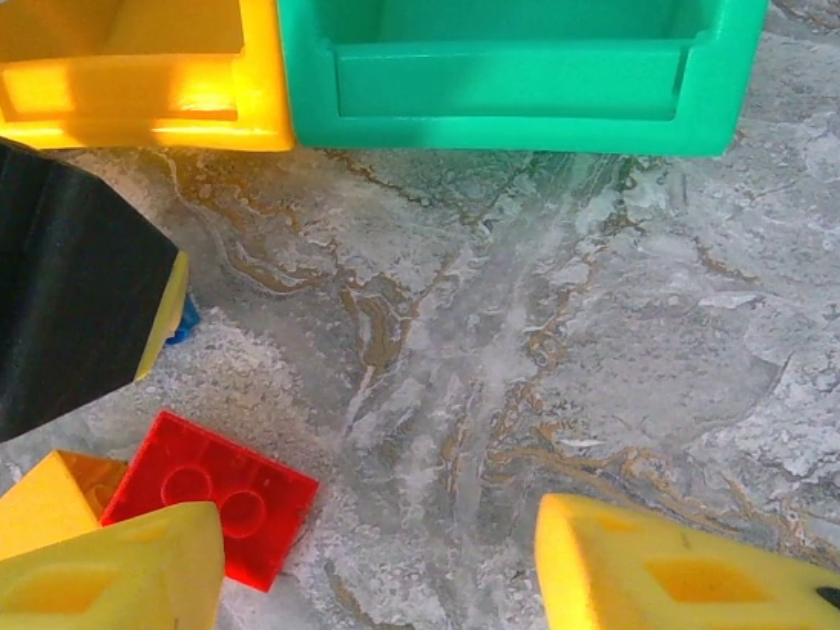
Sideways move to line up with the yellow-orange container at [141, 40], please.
Left by 10cm

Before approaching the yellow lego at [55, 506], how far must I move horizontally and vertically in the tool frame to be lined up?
Left by 8cm, down by 4cm

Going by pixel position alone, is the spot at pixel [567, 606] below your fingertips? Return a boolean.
True

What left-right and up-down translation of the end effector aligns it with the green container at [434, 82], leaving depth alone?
Right by 2cm, up by 6cm

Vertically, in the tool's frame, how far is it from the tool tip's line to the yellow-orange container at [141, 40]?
Up by 6cm

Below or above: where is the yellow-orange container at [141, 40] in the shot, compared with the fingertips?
Above

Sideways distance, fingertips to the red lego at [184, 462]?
Left by 5cm

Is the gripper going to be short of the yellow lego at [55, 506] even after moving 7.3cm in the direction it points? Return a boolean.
False

